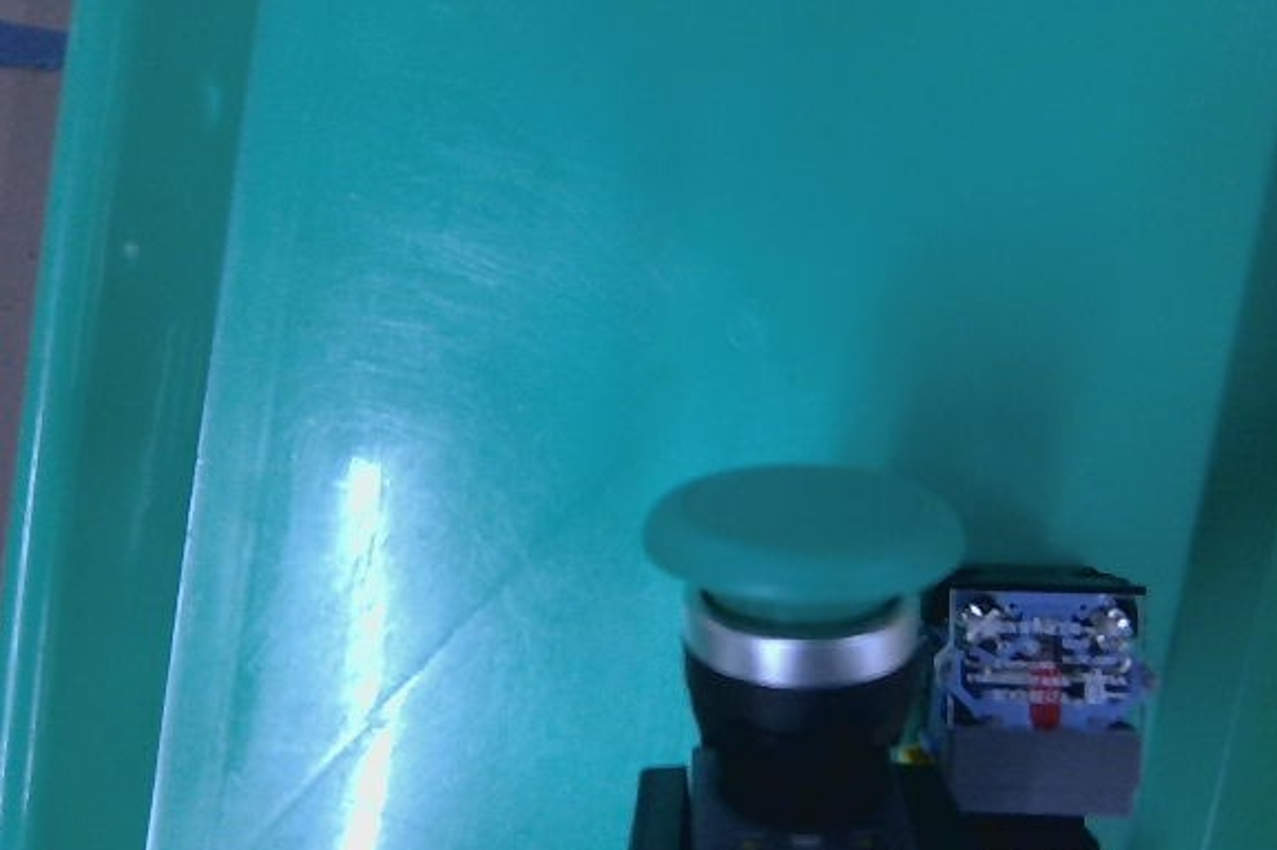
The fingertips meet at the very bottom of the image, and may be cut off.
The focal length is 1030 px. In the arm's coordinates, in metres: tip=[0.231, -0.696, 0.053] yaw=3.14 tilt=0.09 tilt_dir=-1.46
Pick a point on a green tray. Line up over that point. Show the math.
Green tray: at (470, 237)
Spot straight below the gripper: (788, 829)
Offset right in the picture ~ -0.056 m
Offset up in the picture ~ 0.101 m
Picture right, in the arm's axes = (cos(yaw), sin(yaw)) = (cos(3.14), sin(3.14)) = (-1.000, 0.002)
Picture up, in the arm's axes = (-sin(yaw), cos(yaw)) = (-0.002, -1.000)
Move = offset right * picture right + offset up * picture up = -0.056 * (-1.000, 0.002) + 0.101 * (-0.002, -1.000) = (0.056, -0.101) m
Goal = tip + move = (0.231, -0.696) + (0.056, -0.101) = (0.287, -0.797) m
Length of the move = sqrt(0.056**2 + (-0.101)**2) = 0.115 m
Lined up to begin with (within 0.02 m)? 0.115 >= 0.02, so no
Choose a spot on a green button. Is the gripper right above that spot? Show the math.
Green button: at (788, 545)
Spot straight below the gripper: (788, 829)
Offset right in the picture ~ 0.000 m
Offset up in the picture ~ 0.048 m
Picture right, in the arm's axes = (cos(yaw), sin(yaw)) = (cos(3.14), sin(3.14)) = (-1.000, 0.002)
Picture up, in the arm's axes = (-sin(yaw), cos(yaw)) = (-0.002, -1.000)
Move = offset right * picture right + offset up * picture up = 0.000 * (-1.000, 0.002) + 0.048 * (-0.002, -1.000) = (0.000, -0.048) m
Goal = tip + move = (0.231, -0.696) + (0.000, -0.048) = (0.231, -0.744) m
Length of the move = sqrt(0.000**2 + (-0.048)**2) = 0.048 m
Lined up (within 0.02 m)? 0.048 >= 0.02, so no
